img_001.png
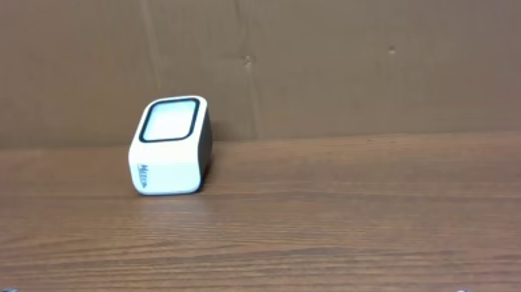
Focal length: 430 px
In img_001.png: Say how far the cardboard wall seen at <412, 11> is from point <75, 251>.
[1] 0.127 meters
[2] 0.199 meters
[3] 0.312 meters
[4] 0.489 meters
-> [4] 0.489 meters
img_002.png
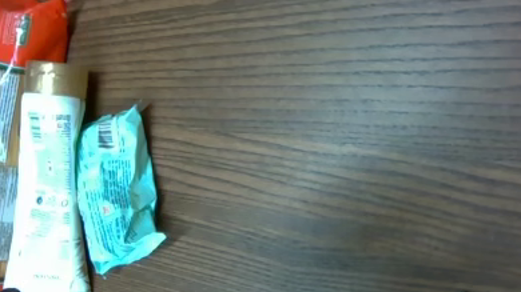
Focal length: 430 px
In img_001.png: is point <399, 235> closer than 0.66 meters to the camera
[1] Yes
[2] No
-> [1] Yes
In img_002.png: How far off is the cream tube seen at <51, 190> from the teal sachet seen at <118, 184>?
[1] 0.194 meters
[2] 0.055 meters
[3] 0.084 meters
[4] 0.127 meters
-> [2] 0.055 meters
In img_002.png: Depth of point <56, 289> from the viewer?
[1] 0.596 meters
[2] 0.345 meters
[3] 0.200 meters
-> [2] 0.345 meters
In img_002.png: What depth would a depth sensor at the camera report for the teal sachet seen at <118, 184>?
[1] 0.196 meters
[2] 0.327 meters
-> [2] 0.327 meters
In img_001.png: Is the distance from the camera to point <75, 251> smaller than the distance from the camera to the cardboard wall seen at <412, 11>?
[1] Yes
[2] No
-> [1] Yes
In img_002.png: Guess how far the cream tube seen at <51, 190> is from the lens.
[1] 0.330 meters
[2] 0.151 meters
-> [1] 0.330 meters
